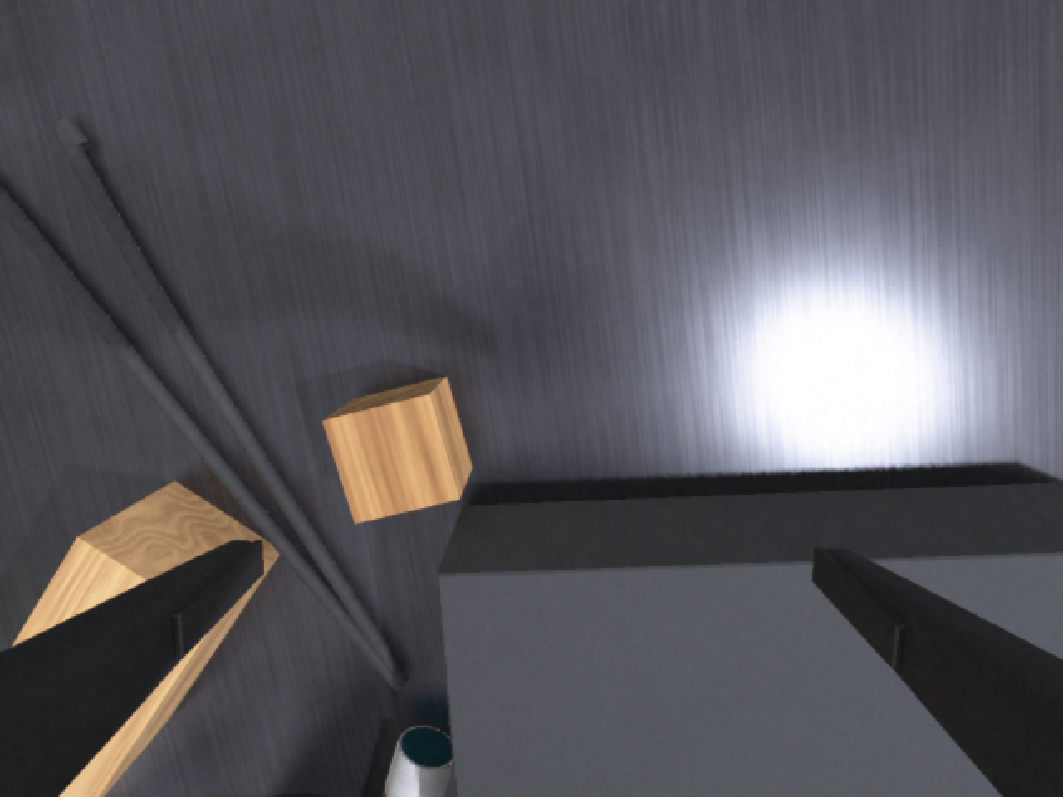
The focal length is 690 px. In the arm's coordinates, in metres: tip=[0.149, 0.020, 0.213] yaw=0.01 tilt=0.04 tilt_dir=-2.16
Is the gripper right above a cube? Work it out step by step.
Cube: at (399, 450)
Going straight down, the gripper lands at: (546, 406)
Gap right in the picture ~ -0.051 m
Gap up in the picture ~ -0.008 m
Picture right, in the arm's axes = (cos(yaw), sin(yaw)) = (cos(0.01), sin(0.01)) = (1.000, 0.010)
Picture up, in the arm's axes = (-sin(yaw), cos(yaw)) = (-0.010, 1.000)
Move = gap right * picture right + gap up * picture up = -0.051 * (1.000, 0.010) + (-0.008) * (-0.010, 1.000) = (-0.051, -0.009) m
New position = tip + move = (0.149, 0.020) + (-0.051, -0.009) = (0.098, 0.011) m
Distance to move = sqrt((-0.051)**2 + (-0.009)**2) = 0.052 m
Lined up (within 0.02 m)? 0.052 >= 0.02, so no
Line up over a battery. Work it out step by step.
Battery: at (421, 764)
Going straight down, the gripper lands at: (546, 406)
Gap right in the picture ~ -0.048 m
Gap up in the picture ~ -0.147 m
Picture right, in the arm's axes = (cos(yaw), sin(yaw)) = (cos(0.01), sin(0.01)) = (1.000, 0.010)
Picture up, in the arm's axes = (-sin(yaw), cos(yaw)) = (-0.010, 1.000)
Move = gap right * picture right + gap up * picture up = -0.048 * (1.000, 0.010) + (-0.147) * (-0.010, 1.000) = (-0.047, -0.147) m
New position = tip + move = (0.149, 0.020) + (-0.047, -0.147) = (0.102, -0.127) m
Distance to move = sqrt((-0.047)**2 + (-0.147)**2) = 0.154 m
Lined up before the move (within 0.02 m)? 0.154 >= 0.02, so no
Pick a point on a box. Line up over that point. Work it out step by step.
Box: at (721, 640)
Going straight down, the gripper lands at: (546, 406)
Gap right in the picture ~ 0.059 m
Gap up in the picture ~ -0.063 m
Picture right, in the arm's axes = (cos(yaw), sin(yaw)) = (cos(0.01), sin(0.01)) = (1.000, 0.010)
Picture up, in the arm's axes = (-sin(yaw), cos(yaw)) = (-0.010, 1.000)
Move = gap right * picture right + gap up * picture up = 0.059 * (1.000, 0.010) + (-0.063) * (-0.010, 1.000) = (0.060, -0.062) m
New position = tip + move = (0.149, 0.020) + (0.060, -0.062) = (0.209, -0.042) m
Distance to move = sqrt(0.060**2 + (-0.062)**2) = 0.086 m
Lined up before the move (within 0.02 m)? 0.086 >= 0.02, so no
